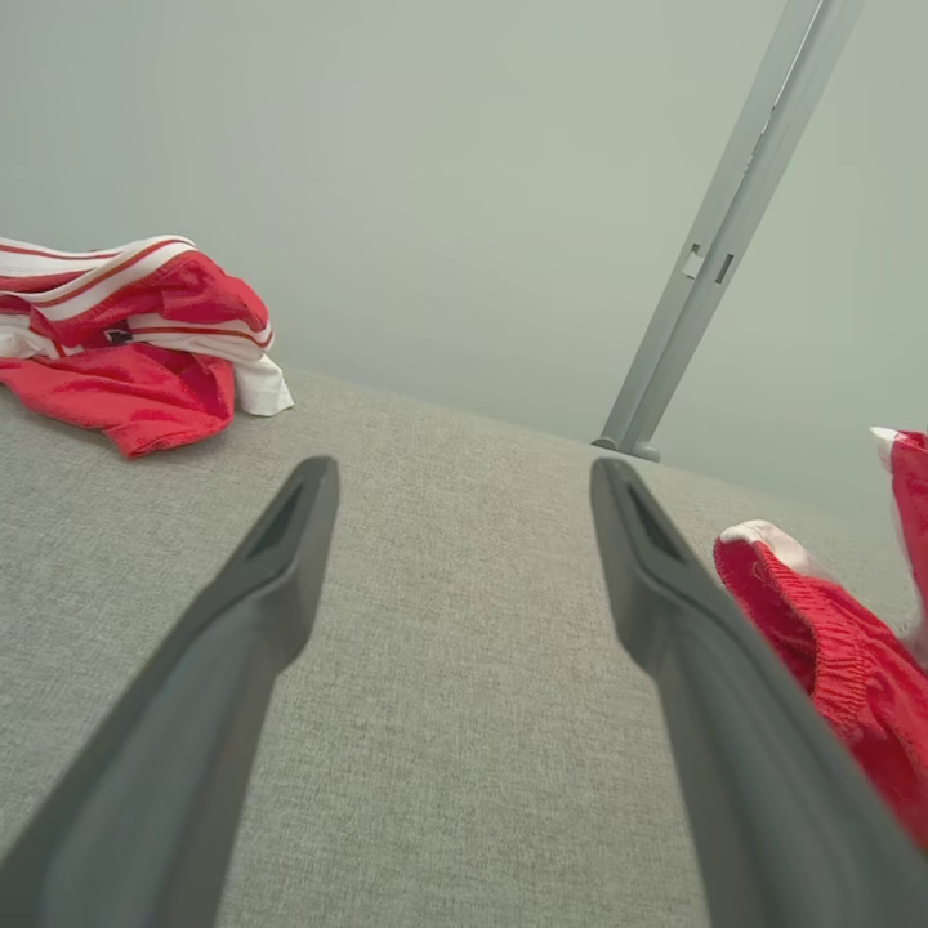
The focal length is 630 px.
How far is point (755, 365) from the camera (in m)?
0.745
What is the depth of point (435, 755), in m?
0.224
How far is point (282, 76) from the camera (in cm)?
59.5
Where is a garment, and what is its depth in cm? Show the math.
Location: (120, 333)
Edges: (90, 427), (105, 251)
Size in the image = √((105 - 90)² + (427 - 251)²) = 177 px
Actual size ≈ 9.0 cm
Depth = focal length · actual size / size in the image = 630 · 9.0 / 177 = 32.0 cm
